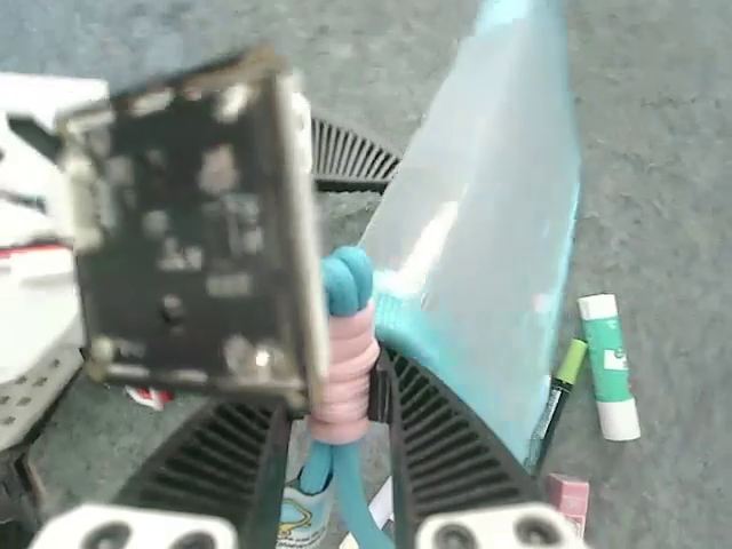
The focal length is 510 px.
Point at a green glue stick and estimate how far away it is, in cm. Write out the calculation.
Location: (598, 309)
Edges: (596, 295), (623, 441)
Apparent span = √((623 − 596)² + (441 − 295)²) = 148 px
Actual span ≈ 8.1 cm
Distance from the camera = focal length × actual span ÷ apparent span = 510 × 8.1 ÷ 148 = 27.9 cm
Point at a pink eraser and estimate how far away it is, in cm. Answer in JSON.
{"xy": [567, 492], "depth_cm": 28.1}
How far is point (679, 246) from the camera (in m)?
0.323
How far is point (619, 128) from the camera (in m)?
0.324
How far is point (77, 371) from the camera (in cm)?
25.5
